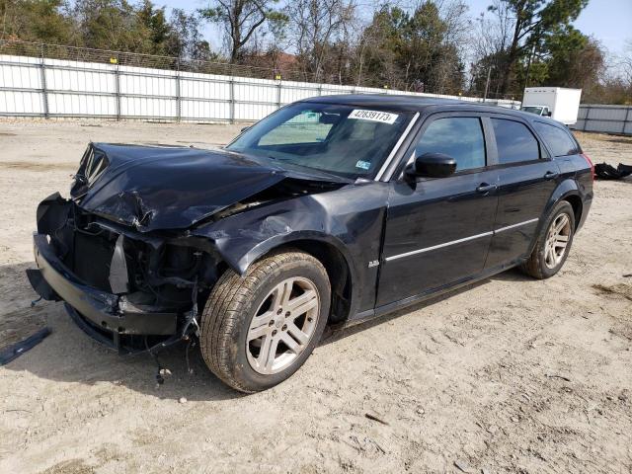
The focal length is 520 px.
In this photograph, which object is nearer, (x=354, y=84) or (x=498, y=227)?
(x=498, y=227)

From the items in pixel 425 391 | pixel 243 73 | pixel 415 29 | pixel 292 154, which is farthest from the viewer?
pixel 415 29

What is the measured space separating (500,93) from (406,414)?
58.0 metres

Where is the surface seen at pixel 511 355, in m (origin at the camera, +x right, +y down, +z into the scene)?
(1.44, 0.87, 3.83)

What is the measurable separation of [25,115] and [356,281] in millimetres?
22736

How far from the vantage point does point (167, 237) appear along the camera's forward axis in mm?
2775

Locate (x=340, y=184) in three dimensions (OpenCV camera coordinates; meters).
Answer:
(0.15, -0.34, 3.31)

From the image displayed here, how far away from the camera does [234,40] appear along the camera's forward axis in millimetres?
39906

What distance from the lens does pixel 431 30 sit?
5266 centimetres

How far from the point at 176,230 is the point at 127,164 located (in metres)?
0.84

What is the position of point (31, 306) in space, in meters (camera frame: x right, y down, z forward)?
(-2.13, 0.52, 3.89)

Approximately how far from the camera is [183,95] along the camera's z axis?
2631 centimetres

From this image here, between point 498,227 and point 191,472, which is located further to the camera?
point 498,227

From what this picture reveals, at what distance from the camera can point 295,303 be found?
3.08m

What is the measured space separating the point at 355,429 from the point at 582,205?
424 centimetres

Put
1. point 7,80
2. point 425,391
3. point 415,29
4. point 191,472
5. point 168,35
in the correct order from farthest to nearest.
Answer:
point 415,29 → point 168,35 → point 7,80 → point 425,391 → point 191,472

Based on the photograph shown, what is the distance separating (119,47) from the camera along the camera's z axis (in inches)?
1432

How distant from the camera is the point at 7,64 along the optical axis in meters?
20.8

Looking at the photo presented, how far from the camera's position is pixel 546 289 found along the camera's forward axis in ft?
17.3

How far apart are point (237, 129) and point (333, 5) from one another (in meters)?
20.1

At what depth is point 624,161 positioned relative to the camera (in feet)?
68.8

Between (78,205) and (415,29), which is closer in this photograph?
(78,205)

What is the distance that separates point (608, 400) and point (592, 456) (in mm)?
697
